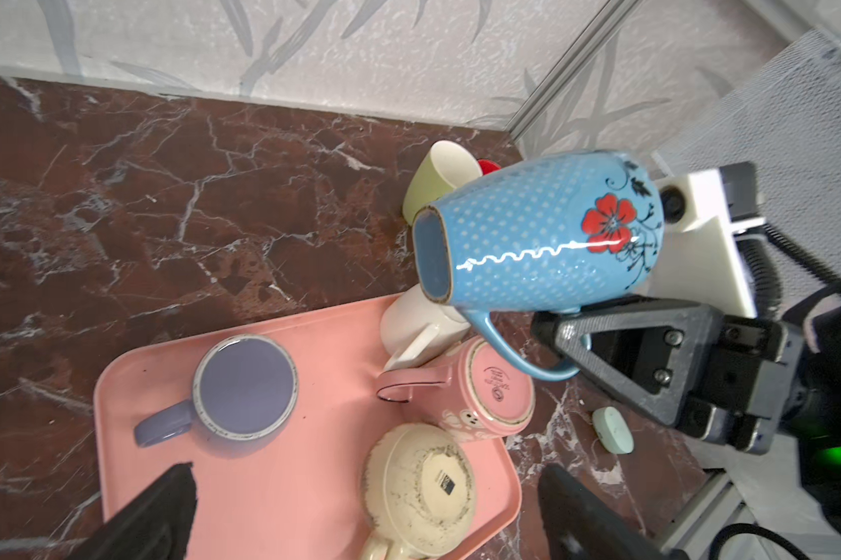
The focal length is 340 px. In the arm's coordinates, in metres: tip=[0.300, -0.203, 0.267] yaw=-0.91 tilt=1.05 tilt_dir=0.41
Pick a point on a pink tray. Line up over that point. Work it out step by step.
Pink tray: at (279, 531)
Going straight down, the gripper lands at: (254, 502)
Error right in the picture ≈ 0.025 m
Error up in the picture ≈ -0.021 m
Picture right, in the arm's axes = (cos(yaw), sin(yaw)) = (cos(-0.91), sin(-0.91)) = (0.614, -0.790)
Picture up, in the arm's axes = (-sin(yaw), cos(yaw)) = (0.790, 0.614)
Move = error right · picture right + error up · picture up = 0.025 · (0.614, -0.790) + (-0.021) · (0.790, 0.614) = (-0.001, -0.033) m
Target = tip + move = (0.300, -0.203) + (-0.001, -0.033) = (0.299, -0.236) m
Distance to move = √((-0.001)² + (-0.033)²) = 0.033 m
Lined up before the move (within 0.02 m)? 0.033 ≥ 0.02, so no
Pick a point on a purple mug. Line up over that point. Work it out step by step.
Purple mug: at (239, 405)
Going straight down, the gripper lands at: (254, 502)
Error right in the picture ≈ -0.029 m
Error up in the picture ≈ 0.056 m
Picture right, in the arm's axes = (cos(yaw), sin(yaw)) = (cos(-0.91), sin(-0.91)) = (0.614, -0.790)
Picture up, in the arm's axes = (-sin(yaw), cos(yaw)) = (0.790, 0.614)
Move = error right · picture right + error up · picture up = -0.029 · (0.614, -0.790) + 0.056 · (0.790, 0.614) = (0.026, 0.057) m
Target = tip + move = (0.300, -0.203) + (0.026, 0.057) = (0.326, -0.146) m
Distance to move = √(0.026² + 0.057²) = 0.063 m
Lined up before the move (within 0.02 m)? 0.063 ≥ 0.02, so no
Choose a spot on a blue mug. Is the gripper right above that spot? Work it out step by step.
Blue mug: at (545, 237)
Going straight down, the gripper lands at: (254, 502)
Error right in the picture ≈ 0.082 m
Error up in the picture ≈ 0.094 m
Picture right, in the arm's axes = (cos(yaw), sin(yaw)) = (cos(-0.91), sin(-0.91)) = (0.614, -0.790)
Picture up, in the arm's axes = (-sin(yaw), cos(yaw)) = (0.790, 0.614)
Move = error right · picture right + error up · picture up = 0.082 · (0.614, -0.790) + 0.094 · (0.790, 0.614) = (0.125, -0.007) m
Target = tip + move = (0.300, -0.203) + (0.125, -0.007) = (0.425, -0.210) m
Distance to move = √(0.125² + (-0.007)²) = 0.125 m
Lined up (within 0.02 m)? 0.125 ≥ 0.02, so no
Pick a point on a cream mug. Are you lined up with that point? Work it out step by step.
Cream mug: at (417, 473)
Going straight down, the gripper lands at: (254, 502)
Error right in the picture ≈ 0.114 m
Error up in the picture ≈ 0.016 m
Picture right, in the arm's axes = (cos(yaw), sin(yaw)) = (cos(-0.91), sin(-0.91)) = (0.614, -0.790)
Picture up, in the arm's axes = (-sin(yaw), cos(yaw)) = (0.790, 0.614)
Move = error right · picture right + error up · picture up = 0.114 · (0.614, -0.790) + 0.016 · (0.790, 0.614) = (0.083, -0.080) m
Target = tip + move = (0.300, -0.203) + (0.083, -0.080) = (0.383, -0.283) m
Distance to move = √(0.083² + (-0.080)²) = 0.115 m
Lined up (within 0.02 m)? 0.115 ≥ 0.02, so no
